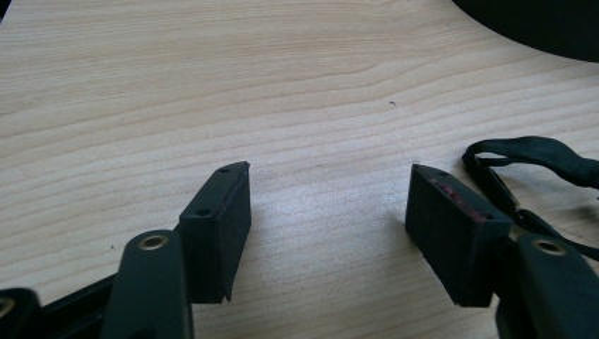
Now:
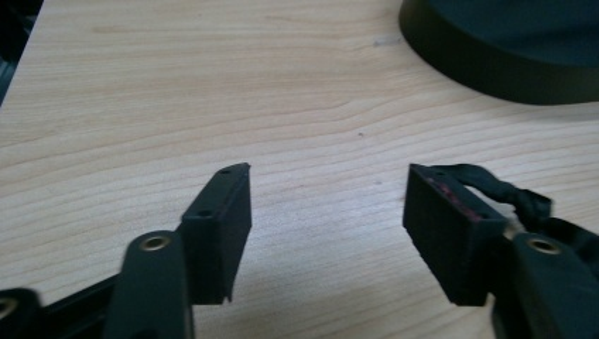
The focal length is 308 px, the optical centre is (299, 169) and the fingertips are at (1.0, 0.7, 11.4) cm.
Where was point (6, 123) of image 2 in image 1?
out of view
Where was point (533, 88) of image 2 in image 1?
out of view
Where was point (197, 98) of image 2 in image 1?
[196, 63]
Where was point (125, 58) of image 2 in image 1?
[115, 20]
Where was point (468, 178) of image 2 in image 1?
[539, 155]
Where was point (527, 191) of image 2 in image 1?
out of view
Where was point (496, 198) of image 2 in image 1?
[576, 180]
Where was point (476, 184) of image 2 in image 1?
[550, 162]
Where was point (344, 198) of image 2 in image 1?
[372, 180]
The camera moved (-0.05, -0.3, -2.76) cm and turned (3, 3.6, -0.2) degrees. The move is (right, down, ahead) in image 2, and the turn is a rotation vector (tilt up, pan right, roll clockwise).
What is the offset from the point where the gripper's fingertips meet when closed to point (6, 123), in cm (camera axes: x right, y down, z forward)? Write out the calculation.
Same point in image 1: out of view, so can't triangulate
Estimated depth: about 15.6 cm
Right of the camera: about -15.0 cm
Down from the camera: about -2.4 cm
From the fingertips = (right, down, depth) - fingertips = (-15.0, -2.4, 15.6) - (1.0, 0.7, 11.4) = (-16.0, -3.1, 4.2) cm
If I closed now, would that point be between the fingertips? no
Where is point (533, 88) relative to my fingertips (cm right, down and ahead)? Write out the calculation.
Same point in image 1: out of view, so can't triangulate
Estimated depth: about 18.1 cm
Right of the camera: about 13.9 cm
Down from the camera: about -4.9 cm
From the fingertips = (right, down, depth) - fingertips = (13.9, -4.9, 18.1) - (1.0, 0.7, 11.4) = (12.9, -5.6, 6.7) cm
If I closed now, would that point be between the fingertips? no
